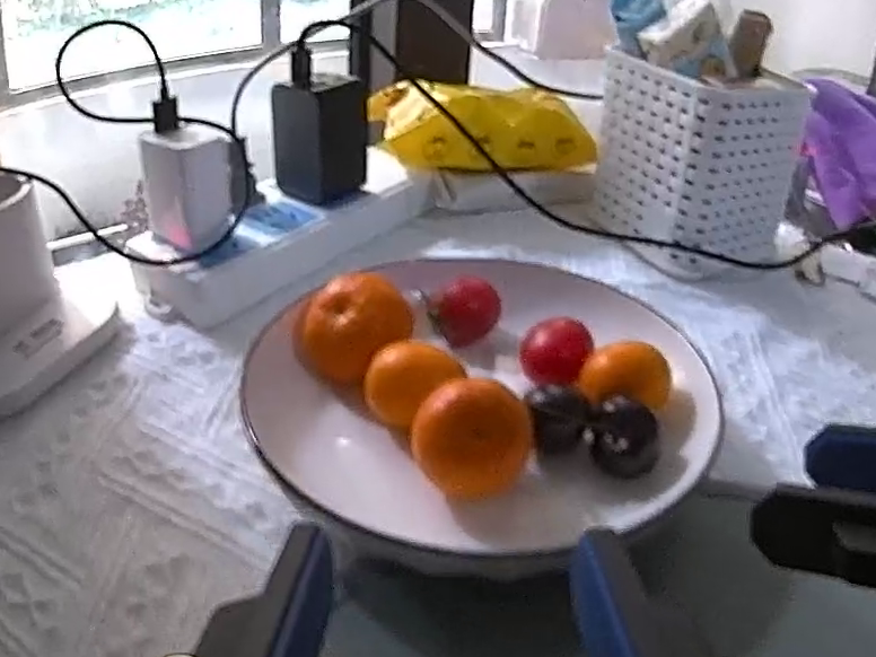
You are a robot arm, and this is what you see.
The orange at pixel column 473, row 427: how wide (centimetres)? ~3.9 centimetres
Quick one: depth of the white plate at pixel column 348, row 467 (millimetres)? ~243 millimetres
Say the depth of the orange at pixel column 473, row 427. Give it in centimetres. ~21.5 centimetres
